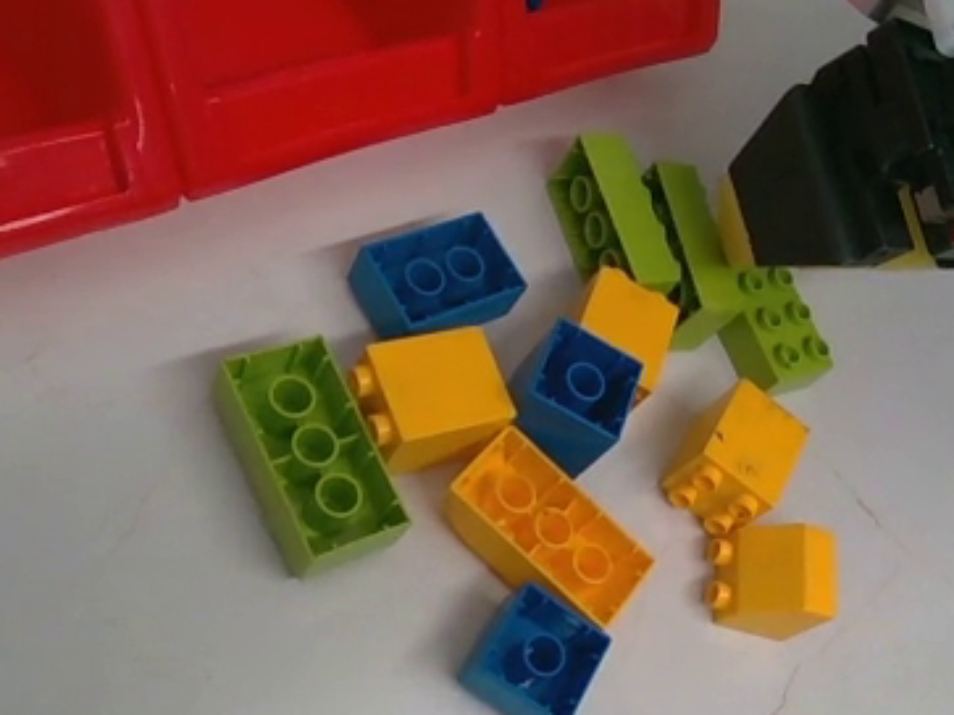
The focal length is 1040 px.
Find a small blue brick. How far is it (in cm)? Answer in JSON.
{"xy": [437, 277], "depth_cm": 33.4}
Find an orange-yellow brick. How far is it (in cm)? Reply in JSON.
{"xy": [524, 519], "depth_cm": 32.0}
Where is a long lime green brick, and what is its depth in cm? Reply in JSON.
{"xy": [298, 432], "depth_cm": 29.2}
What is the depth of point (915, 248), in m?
0.337
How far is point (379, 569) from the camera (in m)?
0.311
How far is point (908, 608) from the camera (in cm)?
40.4
